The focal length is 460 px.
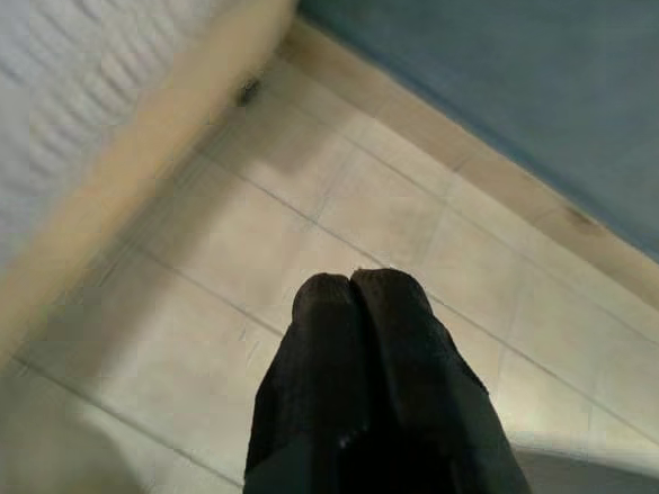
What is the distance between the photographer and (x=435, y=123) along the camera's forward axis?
810 mm

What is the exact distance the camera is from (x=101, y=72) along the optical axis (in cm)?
30.7

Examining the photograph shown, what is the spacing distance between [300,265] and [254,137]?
0.732 ft

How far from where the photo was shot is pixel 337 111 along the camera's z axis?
80.3 centimetres

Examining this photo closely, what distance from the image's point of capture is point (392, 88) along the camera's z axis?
0.794m

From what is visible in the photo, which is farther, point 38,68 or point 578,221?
point 578,221

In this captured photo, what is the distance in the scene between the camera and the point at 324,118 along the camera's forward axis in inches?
31.14

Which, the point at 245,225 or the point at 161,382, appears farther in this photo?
the point at 245,225

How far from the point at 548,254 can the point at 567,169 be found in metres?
0.165

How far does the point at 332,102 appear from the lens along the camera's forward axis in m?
0.807

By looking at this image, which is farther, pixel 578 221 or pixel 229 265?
pixel 578 221

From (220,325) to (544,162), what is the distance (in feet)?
1.993

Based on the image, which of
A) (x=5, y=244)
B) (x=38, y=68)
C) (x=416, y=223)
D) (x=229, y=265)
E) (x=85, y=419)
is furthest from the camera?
(x=416, y=223)

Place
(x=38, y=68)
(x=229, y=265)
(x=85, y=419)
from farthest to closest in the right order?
(x=229, y=265)
(x=85, y=419)
(x=38, y=68)

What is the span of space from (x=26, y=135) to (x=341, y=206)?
0.515m

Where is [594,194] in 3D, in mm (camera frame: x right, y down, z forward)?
(464, -93, 806)

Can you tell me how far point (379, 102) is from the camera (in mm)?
825

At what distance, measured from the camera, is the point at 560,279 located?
0.854m

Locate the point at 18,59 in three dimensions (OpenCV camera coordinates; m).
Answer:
(-0.162, -0.098, 0.234)

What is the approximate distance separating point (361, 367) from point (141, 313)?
55.5cm

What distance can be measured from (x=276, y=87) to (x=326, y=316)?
76.9 cm

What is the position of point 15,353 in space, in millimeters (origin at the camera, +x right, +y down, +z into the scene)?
(-342, 117, 486)

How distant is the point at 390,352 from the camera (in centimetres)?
6.4
